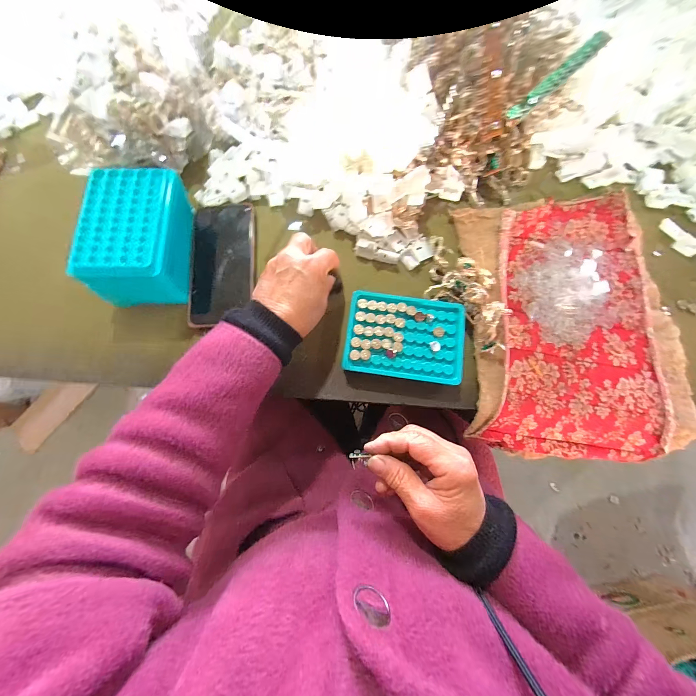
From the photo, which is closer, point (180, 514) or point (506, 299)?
point (180, 514)

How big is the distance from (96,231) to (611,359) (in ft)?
1.917

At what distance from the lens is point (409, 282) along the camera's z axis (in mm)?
391

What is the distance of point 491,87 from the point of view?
35.6 centimetres

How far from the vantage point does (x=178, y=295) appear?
1.118ft

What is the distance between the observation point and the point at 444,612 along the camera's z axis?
21.5 cm

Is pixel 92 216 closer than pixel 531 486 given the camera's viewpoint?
Yes

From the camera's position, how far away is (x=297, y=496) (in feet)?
1.263

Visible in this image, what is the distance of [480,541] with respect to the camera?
0.245m

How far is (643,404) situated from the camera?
33.8 cm

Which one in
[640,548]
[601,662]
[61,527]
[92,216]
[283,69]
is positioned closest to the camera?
[61,527]

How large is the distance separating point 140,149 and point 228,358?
0.321m

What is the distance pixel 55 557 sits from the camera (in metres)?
0.189

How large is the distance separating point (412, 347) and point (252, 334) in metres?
0.175

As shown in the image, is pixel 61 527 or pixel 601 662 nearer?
pixel 61 527

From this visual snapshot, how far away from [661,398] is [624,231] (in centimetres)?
21.1

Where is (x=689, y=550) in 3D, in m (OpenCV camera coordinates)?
(1.038, 0.616, 0.919)

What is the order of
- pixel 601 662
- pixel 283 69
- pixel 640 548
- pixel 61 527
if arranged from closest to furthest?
pixel 61 527, pixel 601 662, pixel 283 69, pixel 640 548

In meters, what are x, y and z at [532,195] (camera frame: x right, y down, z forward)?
(0.259, -0.214, 0.425)

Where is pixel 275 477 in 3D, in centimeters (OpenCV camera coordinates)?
(-9.9, 17.6, 41.0)

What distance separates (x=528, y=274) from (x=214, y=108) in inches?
17.94

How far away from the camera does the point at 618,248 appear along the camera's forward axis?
1.258 ft

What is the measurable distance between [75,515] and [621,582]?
1.313m
